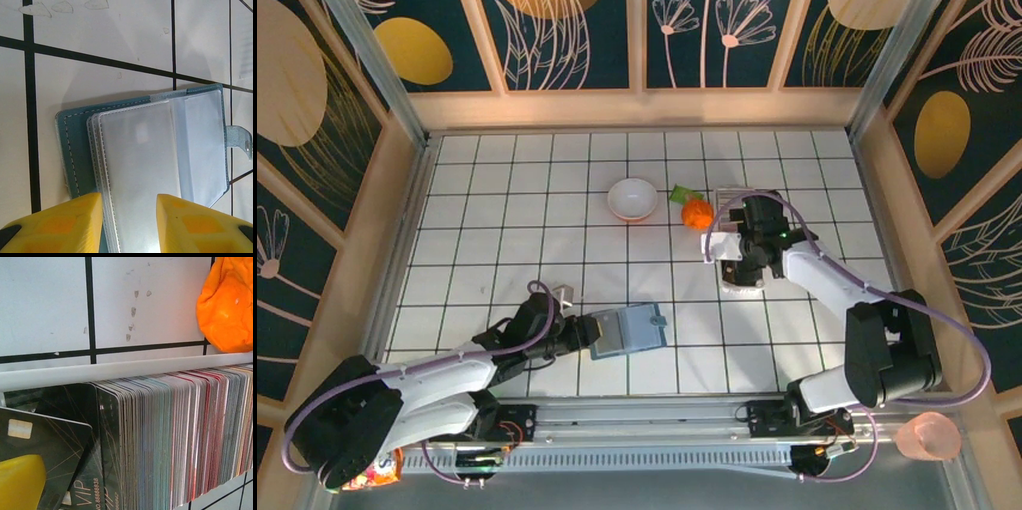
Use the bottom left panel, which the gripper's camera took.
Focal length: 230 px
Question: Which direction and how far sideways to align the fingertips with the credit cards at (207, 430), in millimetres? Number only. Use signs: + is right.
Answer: +33

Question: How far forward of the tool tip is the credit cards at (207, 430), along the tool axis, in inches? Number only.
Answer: 1.7

